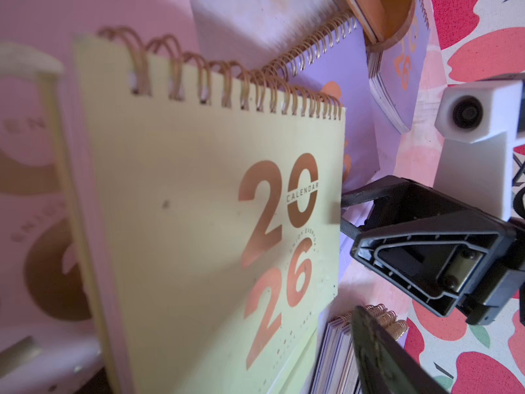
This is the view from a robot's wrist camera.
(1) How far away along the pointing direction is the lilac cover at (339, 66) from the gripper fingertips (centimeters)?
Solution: 11.4 cm.
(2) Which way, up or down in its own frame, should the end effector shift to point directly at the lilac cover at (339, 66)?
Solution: Up.
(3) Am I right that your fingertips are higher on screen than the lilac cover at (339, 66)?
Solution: No.
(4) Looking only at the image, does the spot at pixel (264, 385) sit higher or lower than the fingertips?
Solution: Lower.
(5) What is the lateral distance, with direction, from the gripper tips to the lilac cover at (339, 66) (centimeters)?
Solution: Right by 5.8 cm.
